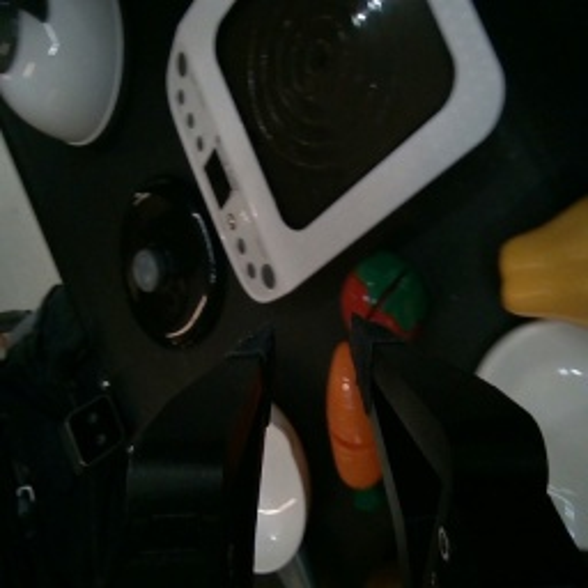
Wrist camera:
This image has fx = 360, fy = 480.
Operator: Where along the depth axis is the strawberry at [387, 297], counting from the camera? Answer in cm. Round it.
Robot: About 21 centimetres.
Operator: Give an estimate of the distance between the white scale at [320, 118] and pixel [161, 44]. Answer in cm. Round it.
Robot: About 18 centimetres.
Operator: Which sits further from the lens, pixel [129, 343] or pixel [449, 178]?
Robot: Pixel [129, 343].
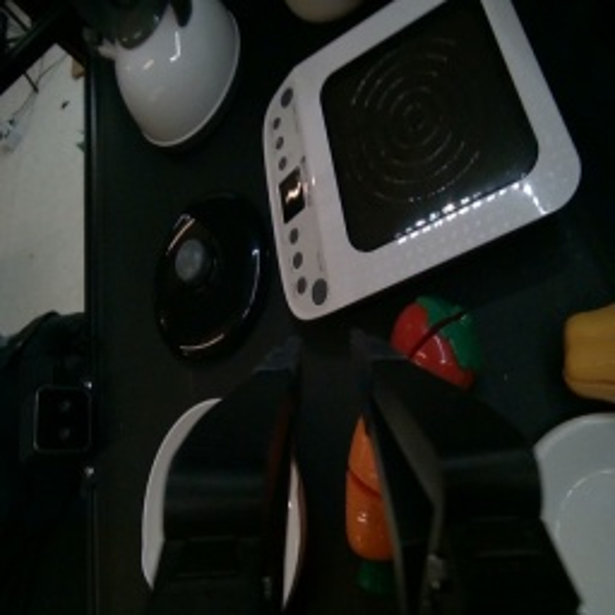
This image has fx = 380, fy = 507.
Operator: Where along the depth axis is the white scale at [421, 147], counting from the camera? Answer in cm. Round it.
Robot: About 25 centimetres.
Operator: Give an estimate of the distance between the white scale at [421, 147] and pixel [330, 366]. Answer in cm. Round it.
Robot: About 13 centimetres.
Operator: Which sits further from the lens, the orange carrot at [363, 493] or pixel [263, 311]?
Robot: Pixel [263, 311].
